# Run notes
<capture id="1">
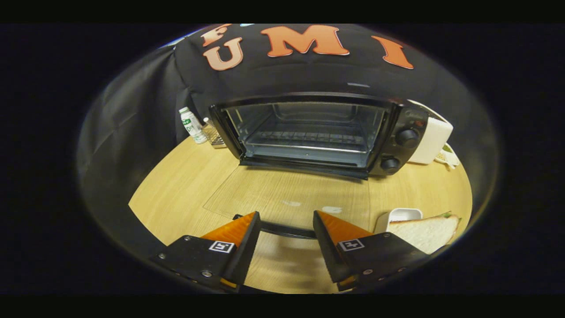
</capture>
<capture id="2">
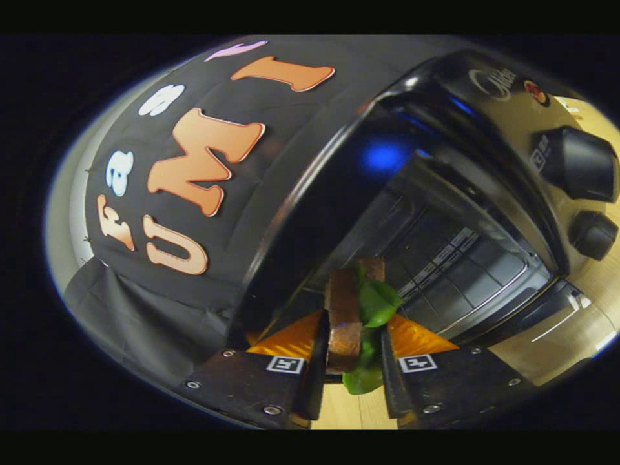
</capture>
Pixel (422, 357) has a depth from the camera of 61 mm.
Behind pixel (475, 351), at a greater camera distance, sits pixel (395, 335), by 37 mm.
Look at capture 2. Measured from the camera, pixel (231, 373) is 61 mm away.
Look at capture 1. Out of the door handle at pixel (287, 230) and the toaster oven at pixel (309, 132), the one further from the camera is the toaster oven.
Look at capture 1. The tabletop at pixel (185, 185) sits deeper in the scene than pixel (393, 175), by 137 mm.
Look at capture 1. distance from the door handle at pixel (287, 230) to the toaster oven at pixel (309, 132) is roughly 285 mm
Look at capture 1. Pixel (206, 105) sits 970 mm from the camera.
